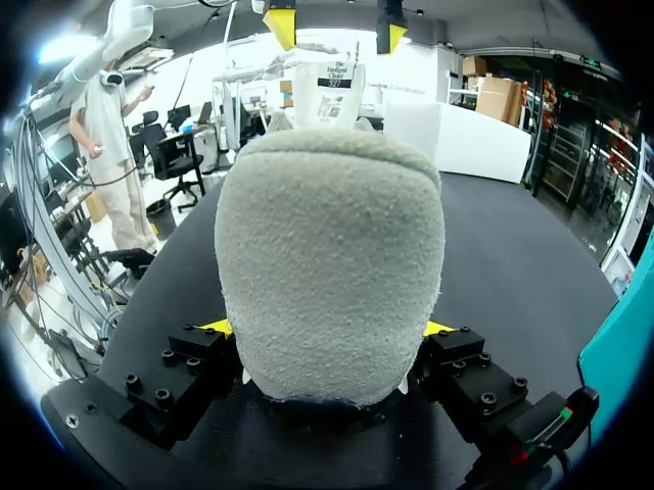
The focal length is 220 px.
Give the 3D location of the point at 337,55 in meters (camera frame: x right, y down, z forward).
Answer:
(0.070, -1.440, 1.223)

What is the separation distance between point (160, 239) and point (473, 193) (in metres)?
1.982

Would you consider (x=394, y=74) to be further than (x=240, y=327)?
Yes

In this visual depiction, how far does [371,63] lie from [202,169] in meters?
3.540

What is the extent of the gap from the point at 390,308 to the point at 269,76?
185.4 cm

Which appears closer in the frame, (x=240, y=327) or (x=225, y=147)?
(x=240, y=327)

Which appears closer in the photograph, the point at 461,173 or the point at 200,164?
the point at 461,173

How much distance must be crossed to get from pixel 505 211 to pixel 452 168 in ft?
0.511

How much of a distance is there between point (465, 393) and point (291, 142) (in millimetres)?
87

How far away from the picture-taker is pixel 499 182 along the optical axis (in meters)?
0.380

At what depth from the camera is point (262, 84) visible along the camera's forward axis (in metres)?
3.243

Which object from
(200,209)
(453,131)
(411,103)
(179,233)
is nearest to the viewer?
(179,233)

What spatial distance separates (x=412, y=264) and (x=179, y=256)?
0.719 ft

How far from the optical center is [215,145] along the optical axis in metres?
2.013

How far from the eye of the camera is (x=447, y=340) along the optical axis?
0.220 ft

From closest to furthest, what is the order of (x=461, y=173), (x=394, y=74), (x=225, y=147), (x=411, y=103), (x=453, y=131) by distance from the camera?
(x=453, y=131)
(x=461, y=173)
(x=411, y=103)
(x=225, y=147)
(x=394, y=74)

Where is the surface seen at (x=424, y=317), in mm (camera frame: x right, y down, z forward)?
(30, 24, 60)

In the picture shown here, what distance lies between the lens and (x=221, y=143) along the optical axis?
1.827 m

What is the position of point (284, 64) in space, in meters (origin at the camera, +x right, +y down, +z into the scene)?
(-0.323, -1.288, 1.171)

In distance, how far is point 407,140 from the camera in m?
0.484

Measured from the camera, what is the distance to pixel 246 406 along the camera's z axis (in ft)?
0.277

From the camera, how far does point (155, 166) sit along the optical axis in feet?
5.016

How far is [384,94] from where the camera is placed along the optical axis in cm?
326.1
